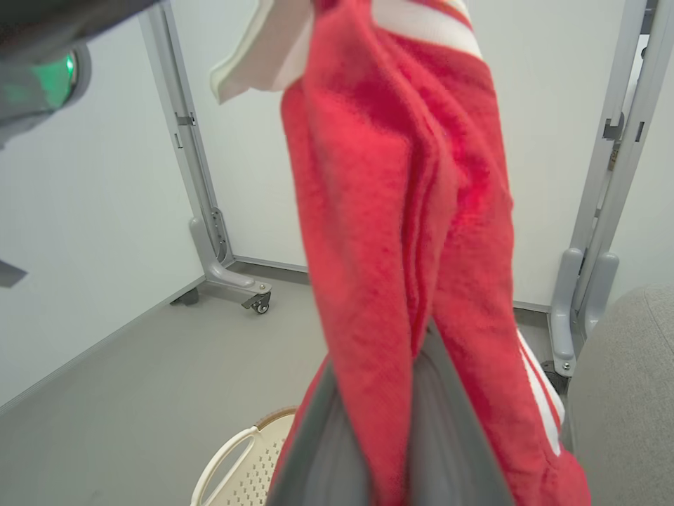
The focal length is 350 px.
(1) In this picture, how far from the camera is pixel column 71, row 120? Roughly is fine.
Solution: It's about 0.69 meters away.
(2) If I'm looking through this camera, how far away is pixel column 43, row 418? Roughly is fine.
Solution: Estimated at 0.75 meters.
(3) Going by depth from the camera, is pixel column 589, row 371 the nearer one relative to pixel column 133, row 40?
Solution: yes
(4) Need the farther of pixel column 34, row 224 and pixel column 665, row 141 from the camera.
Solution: Probably pixel column 34, row 224.
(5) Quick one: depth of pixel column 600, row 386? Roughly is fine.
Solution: It's 0.38 meters away.
